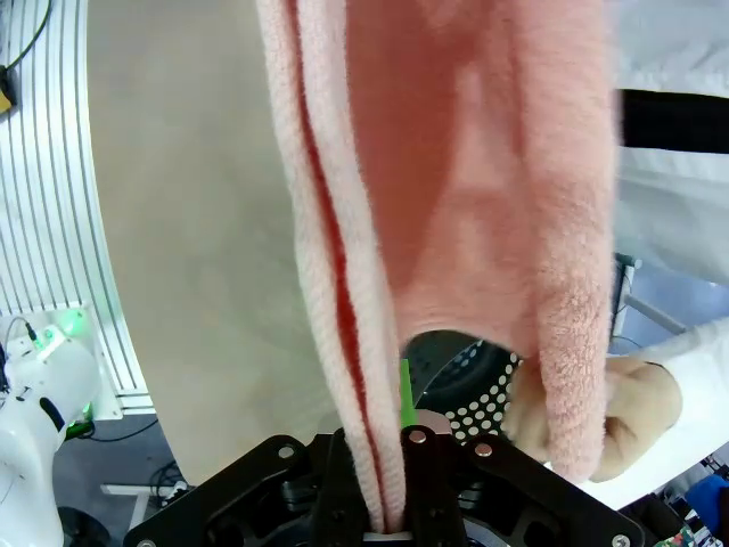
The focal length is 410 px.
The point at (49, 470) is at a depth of 416 millimetres.
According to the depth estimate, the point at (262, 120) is 444 millimetres from the camera.
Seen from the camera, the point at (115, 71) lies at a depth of 384 millimetres.
